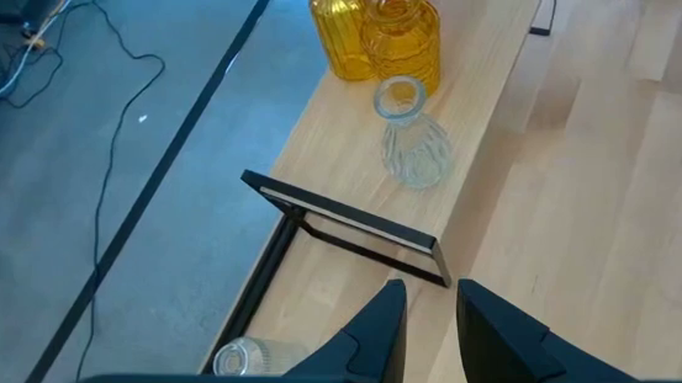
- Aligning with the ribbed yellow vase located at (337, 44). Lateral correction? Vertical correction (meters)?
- Left by 0.064 meters; up by 0.089 meters.
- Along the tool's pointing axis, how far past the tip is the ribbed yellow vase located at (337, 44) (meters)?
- About 0.324 meters.
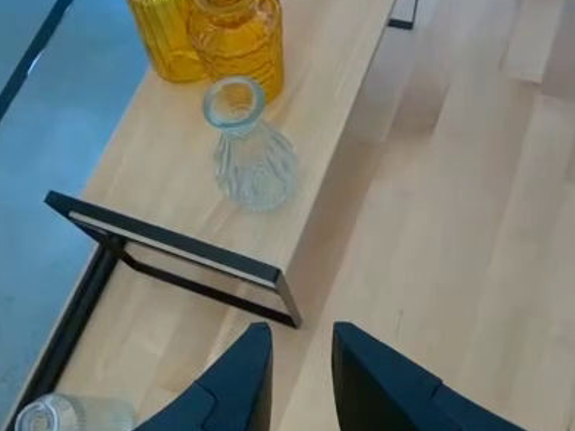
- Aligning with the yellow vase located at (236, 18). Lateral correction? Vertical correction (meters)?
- Left by 0.024 meters; up by 0.102 meters.
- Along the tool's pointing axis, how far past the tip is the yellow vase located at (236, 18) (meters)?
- About 0.284 meters.
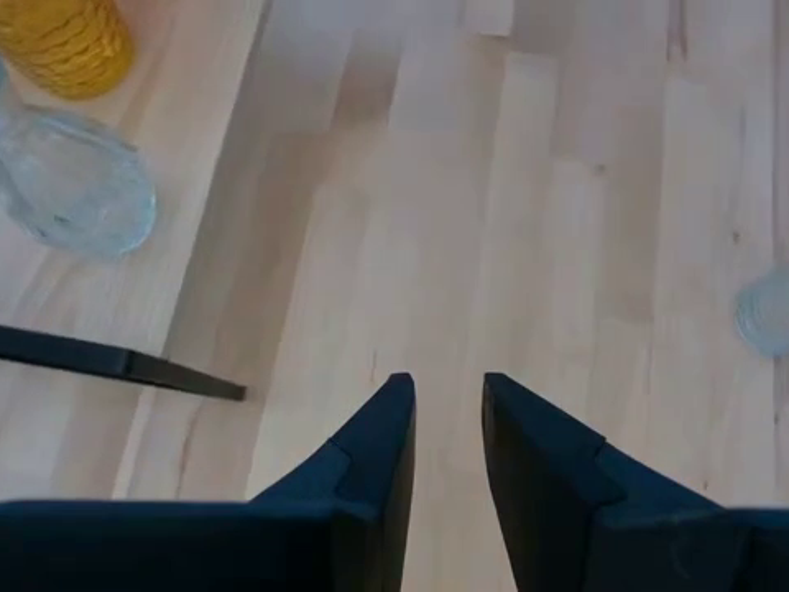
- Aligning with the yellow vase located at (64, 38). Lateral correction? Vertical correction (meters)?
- Left by 0.169 meters; up by 0.088 meters.
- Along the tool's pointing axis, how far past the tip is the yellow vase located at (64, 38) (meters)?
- About 0.182 meters.
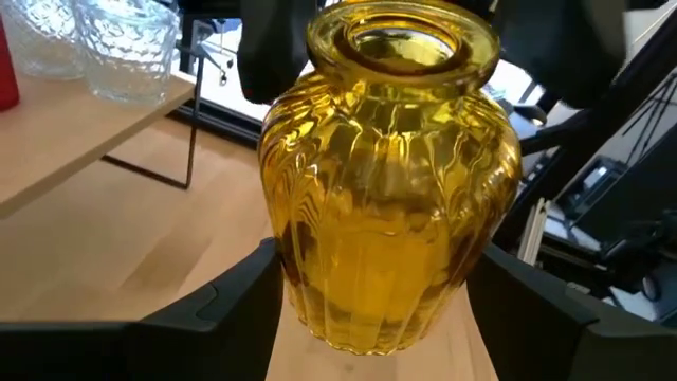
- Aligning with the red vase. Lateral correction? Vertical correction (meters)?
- Left by 0.240 meters; up by 0.050 meters.
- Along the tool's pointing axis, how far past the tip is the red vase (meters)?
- About 0.149 meters.
